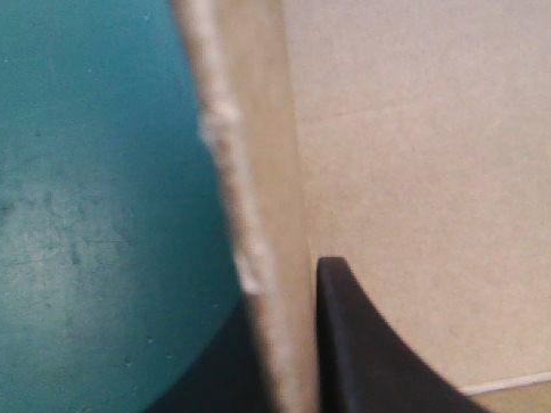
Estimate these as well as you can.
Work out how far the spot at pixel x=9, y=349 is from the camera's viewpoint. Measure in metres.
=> 0.247 metres.
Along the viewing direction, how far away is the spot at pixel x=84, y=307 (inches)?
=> 9.6 inches.
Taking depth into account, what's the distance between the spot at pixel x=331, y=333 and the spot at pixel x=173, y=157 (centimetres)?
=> 15.6 centimetres.
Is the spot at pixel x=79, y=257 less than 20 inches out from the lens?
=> Yes.
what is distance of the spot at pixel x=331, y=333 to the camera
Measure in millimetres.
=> 89 millimetres.
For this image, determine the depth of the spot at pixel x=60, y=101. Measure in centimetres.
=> 22.8 centimetres.
